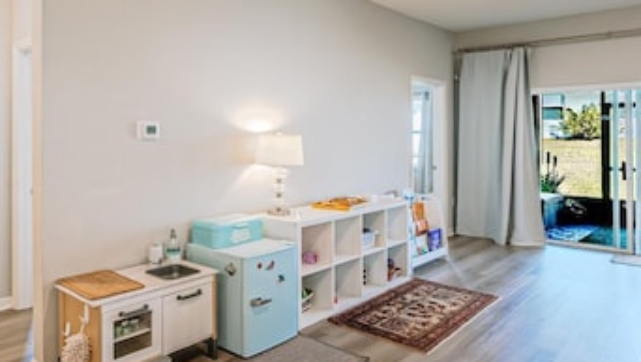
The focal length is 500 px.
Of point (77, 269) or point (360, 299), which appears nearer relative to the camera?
point (77, 269)

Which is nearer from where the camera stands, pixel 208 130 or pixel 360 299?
pixel 208 130

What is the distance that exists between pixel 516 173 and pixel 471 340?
3175mm

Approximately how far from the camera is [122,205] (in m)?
2.84

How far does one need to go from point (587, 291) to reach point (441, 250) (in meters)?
1.32

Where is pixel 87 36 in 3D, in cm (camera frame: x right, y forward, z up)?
(-129, 257, 80)

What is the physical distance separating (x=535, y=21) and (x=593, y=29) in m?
0.59

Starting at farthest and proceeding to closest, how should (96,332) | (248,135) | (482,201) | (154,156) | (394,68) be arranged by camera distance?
(482,201), (394,68), (248,135), (154,156), (96,332)

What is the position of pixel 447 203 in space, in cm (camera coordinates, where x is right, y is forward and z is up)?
(149, 656, -24)

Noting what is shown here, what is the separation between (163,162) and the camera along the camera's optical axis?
10.0ft

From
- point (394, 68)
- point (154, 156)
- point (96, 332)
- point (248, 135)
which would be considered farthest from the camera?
point (394, 68)

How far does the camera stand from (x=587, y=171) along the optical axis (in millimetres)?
6558

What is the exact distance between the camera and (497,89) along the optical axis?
6230 millimetres

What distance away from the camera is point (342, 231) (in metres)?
4.11

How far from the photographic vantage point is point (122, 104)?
2788mm

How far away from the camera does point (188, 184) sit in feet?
10.6

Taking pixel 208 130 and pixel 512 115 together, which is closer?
pixel 208 130

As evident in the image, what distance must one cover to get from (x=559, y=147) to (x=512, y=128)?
2.73ft

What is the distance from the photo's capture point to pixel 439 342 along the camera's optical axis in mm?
3395

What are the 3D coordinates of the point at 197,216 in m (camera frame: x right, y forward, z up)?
(-0.83, 3.33, -0.23)

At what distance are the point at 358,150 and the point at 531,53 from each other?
261 centimetres

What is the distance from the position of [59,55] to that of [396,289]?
10.4 ft

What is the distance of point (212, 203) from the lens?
3.44 m
